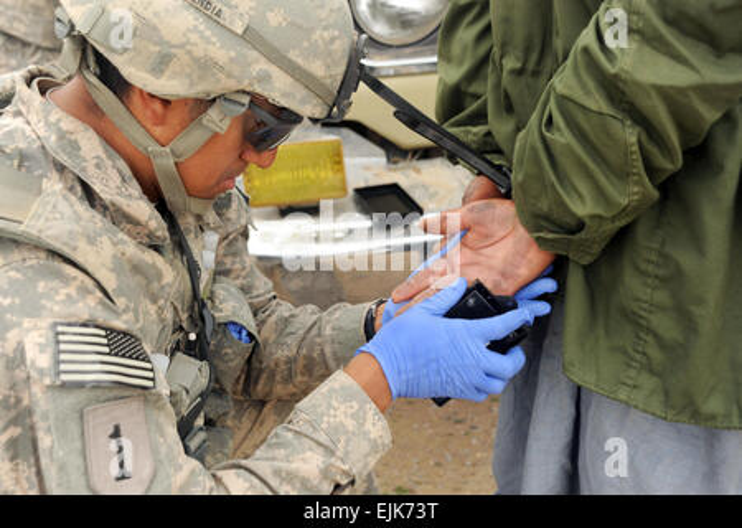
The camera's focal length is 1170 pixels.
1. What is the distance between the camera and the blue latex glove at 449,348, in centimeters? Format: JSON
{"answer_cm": 120.2}
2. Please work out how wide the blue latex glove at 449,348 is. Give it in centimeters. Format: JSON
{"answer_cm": 10.9}
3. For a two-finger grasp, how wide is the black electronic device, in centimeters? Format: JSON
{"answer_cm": 8.4}
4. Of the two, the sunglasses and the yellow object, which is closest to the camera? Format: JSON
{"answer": "sunglasses"}
